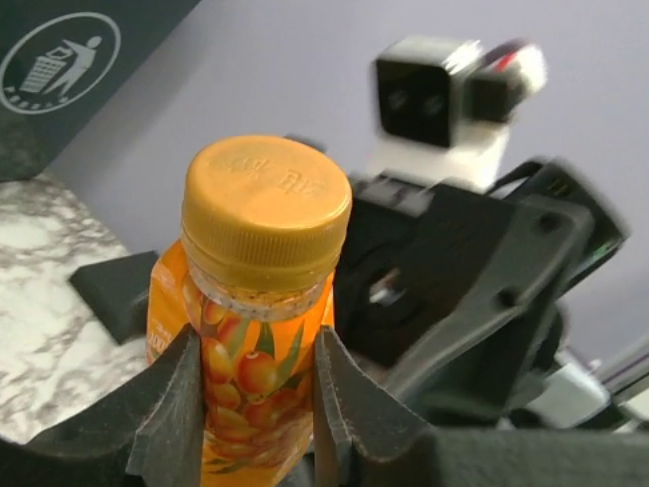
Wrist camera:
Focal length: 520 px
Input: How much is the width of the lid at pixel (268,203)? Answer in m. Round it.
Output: Approx. 0.04 m
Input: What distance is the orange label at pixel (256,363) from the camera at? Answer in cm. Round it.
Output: Approx. 13 cm
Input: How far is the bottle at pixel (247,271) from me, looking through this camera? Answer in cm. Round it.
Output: Approx. 11 cm
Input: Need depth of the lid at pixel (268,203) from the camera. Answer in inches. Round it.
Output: Approx. 4 in
